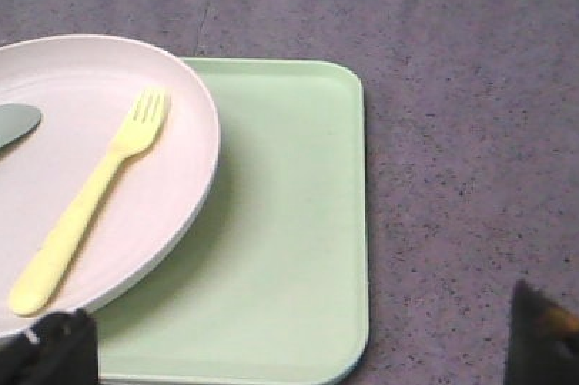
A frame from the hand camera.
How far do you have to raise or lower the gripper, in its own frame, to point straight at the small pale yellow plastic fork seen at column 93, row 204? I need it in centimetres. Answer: Move the gripper 9 centimetres down.
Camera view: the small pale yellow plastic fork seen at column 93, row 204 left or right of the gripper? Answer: Should be left.
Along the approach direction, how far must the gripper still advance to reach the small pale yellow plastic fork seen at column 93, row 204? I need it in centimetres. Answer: Roughly 28 centimetres.
